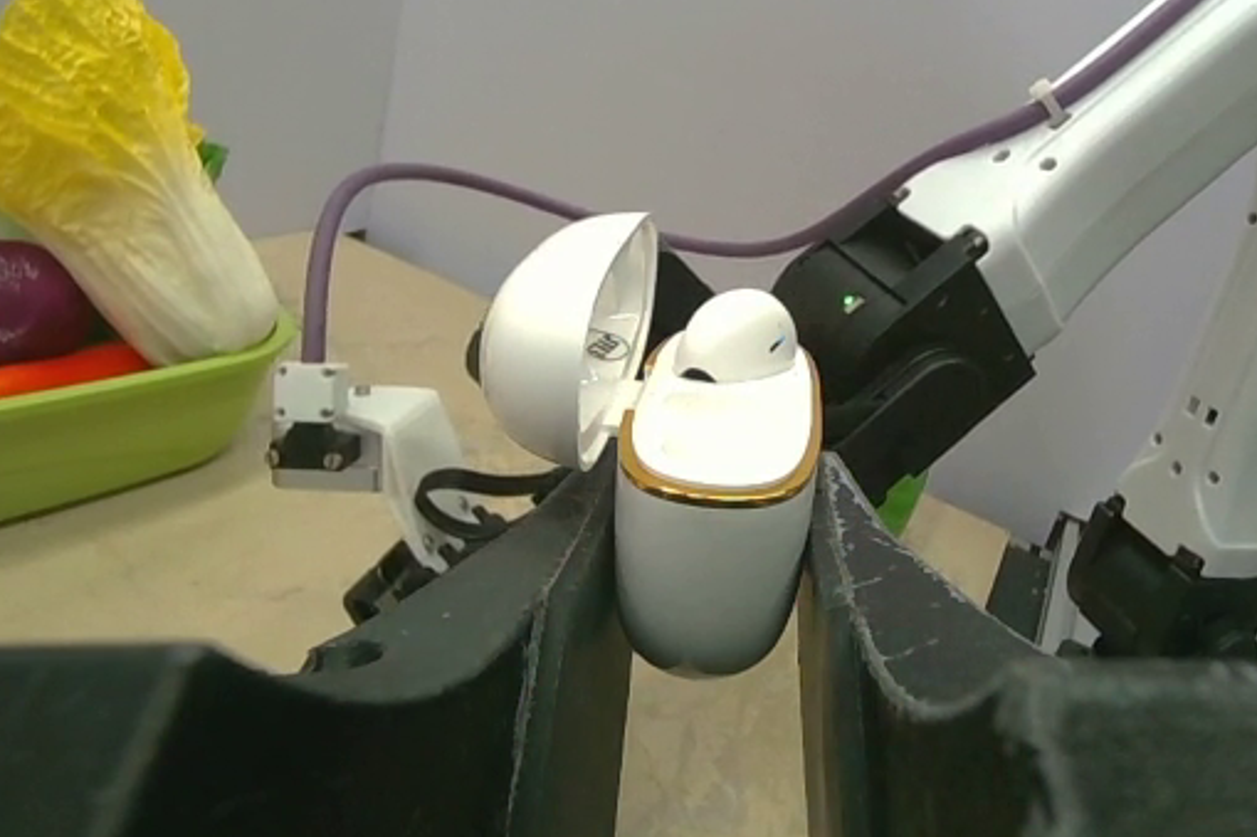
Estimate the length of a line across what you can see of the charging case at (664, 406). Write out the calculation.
Actual size ≈ 5.4 cm
Edges: (560, 229), (788, 614)
Apparent size = √((788 - 560)² + (614 - 229)²) = 447 px
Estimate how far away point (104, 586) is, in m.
0.438
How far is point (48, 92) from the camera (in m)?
0.422
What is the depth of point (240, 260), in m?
0.502
